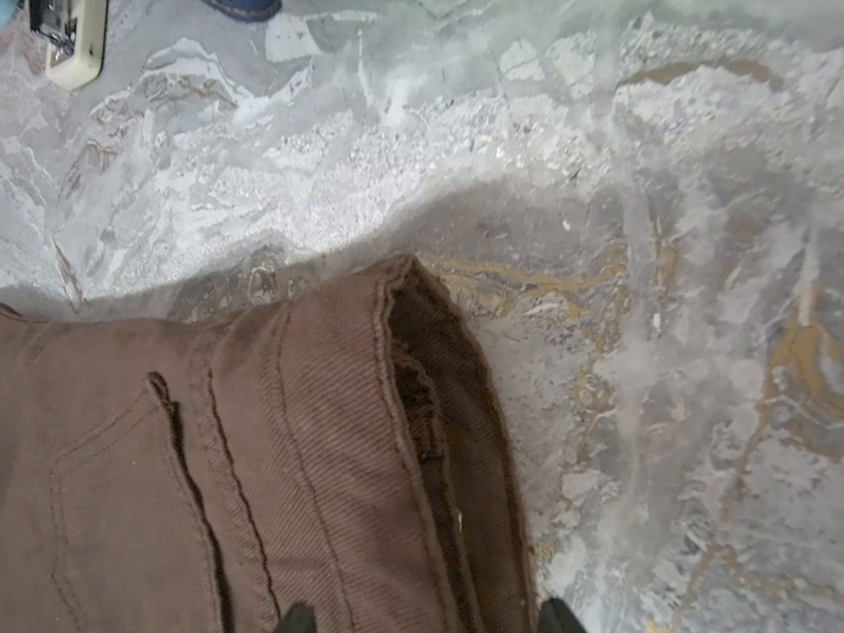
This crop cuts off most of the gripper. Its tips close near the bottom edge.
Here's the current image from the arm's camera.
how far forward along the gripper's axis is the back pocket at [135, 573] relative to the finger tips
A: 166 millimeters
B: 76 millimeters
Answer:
B: 76 millimeters
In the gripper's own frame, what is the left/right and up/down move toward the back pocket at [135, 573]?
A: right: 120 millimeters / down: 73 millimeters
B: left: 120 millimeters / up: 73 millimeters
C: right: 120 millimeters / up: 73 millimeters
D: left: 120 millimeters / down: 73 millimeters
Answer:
D: left: 120 millimeters / down: 73 millimeters
